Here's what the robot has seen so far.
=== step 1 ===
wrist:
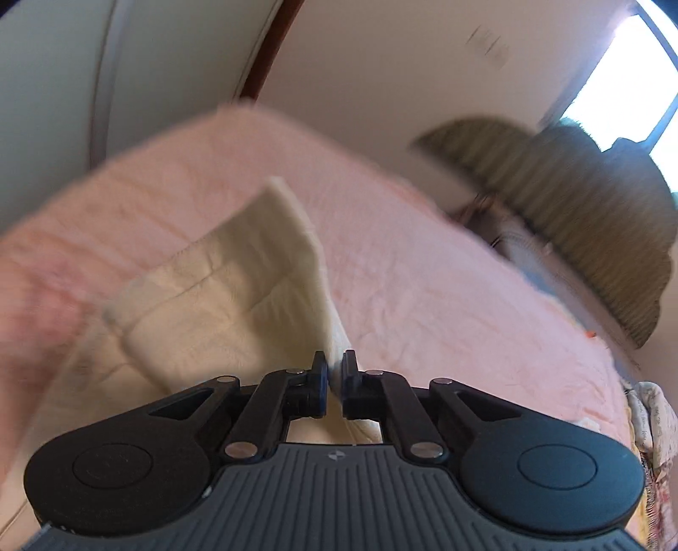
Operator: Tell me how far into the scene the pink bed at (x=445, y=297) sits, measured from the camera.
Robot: 434 mm.
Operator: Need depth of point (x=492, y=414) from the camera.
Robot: Its depth is about 77 mm.
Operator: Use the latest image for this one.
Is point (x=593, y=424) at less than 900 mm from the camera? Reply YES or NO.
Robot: YES
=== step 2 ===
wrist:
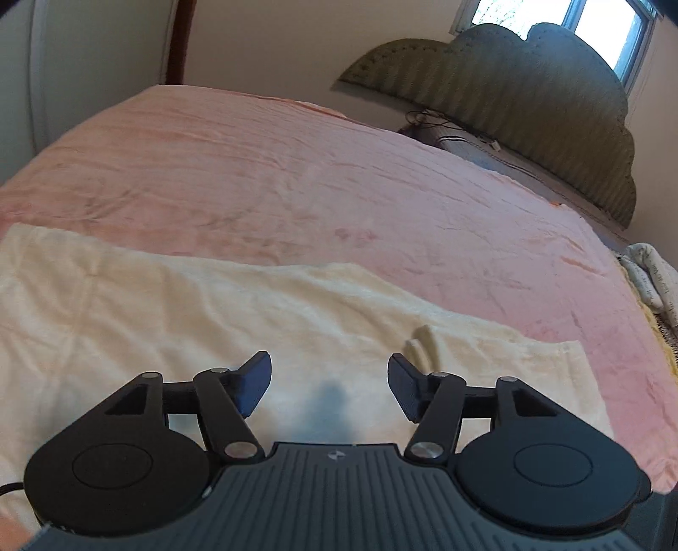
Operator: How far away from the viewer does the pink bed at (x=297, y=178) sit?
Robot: 368 mm from the camera.
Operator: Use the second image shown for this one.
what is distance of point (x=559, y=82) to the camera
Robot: I'd estimate 1001 mm.
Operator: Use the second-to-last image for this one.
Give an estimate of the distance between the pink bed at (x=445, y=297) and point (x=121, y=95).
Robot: I get 832 mm.
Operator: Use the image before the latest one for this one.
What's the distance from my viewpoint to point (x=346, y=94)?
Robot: Around 1159 mm.
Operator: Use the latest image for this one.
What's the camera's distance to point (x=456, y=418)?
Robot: Roughly 74 mm.
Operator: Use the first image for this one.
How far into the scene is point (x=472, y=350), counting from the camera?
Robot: The camera is 390 mm from point (x=472, y=350).
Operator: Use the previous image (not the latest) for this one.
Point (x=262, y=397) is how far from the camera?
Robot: That's 84 mm.
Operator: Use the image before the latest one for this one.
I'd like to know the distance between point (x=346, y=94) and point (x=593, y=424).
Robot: 1385 mm or so.
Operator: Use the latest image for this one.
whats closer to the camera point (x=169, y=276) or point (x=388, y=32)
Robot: I'd say point (x=169, y=276).
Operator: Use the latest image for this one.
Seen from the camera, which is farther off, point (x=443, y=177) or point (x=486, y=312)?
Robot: point (x=443, y=177)
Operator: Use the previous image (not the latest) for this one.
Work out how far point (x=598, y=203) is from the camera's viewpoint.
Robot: I'd say 1077 mm.
